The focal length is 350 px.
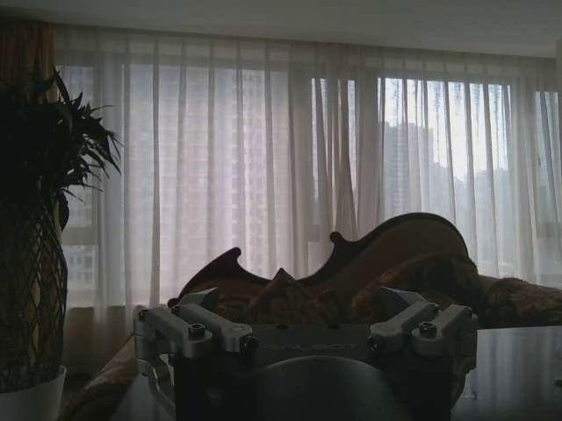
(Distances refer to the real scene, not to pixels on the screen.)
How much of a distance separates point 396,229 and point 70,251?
205.8 centimetres

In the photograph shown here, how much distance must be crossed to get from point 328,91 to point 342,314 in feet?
5.385

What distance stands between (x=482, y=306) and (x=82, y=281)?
2355 millimetres

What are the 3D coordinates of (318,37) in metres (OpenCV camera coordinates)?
(0.250, -1.197, 2.326)

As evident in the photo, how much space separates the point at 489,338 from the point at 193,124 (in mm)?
2187

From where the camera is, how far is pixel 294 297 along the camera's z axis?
1.513m

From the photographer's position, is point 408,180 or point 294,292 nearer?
point 294,292

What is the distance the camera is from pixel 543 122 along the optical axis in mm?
2787

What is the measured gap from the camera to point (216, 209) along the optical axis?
2378 millimetres

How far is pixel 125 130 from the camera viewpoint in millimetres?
2313

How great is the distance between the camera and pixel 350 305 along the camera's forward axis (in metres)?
1.649

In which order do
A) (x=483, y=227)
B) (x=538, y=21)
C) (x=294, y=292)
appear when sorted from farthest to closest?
(x=483, y=227), (x=538, y=21), (x=294, y=292)

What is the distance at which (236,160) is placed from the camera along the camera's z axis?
7.913 ft

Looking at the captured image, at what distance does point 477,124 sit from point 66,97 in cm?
279.5

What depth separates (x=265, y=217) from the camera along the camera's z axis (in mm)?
2426

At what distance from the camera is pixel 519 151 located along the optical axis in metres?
2.746

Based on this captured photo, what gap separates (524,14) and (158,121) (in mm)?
2337

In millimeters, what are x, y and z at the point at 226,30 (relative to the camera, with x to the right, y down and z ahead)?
(-361, -1200, 2242)

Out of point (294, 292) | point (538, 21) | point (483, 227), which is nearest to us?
point (294, 292)

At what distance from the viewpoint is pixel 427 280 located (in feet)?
5.416

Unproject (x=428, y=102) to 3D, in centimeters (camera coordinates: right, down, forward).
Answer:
(114.5, -86.6, 266.1)

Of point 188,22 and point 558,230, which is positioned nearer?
point 188,22
